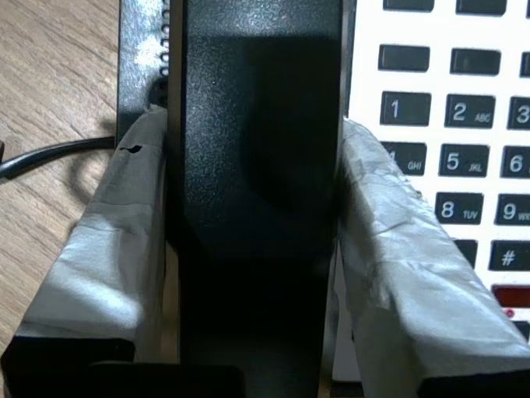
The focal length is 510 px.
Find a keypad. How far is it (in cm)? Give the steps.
Position in the image: (465, 156)
Opposite edges: (441, 159), (487, 161)
Size in pixels = √((487 - 441)² + (161 - 159)²) = 46 px
Real size ≈ 1.5 cm
Distance from the camera = focal length × real size / size in pixels = 510 × 1.5 / 46 = 16.6 cm
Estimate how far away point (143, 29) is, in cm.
16.8
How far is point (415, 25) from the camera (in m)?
0.15
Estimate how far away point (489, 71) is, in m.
0.15
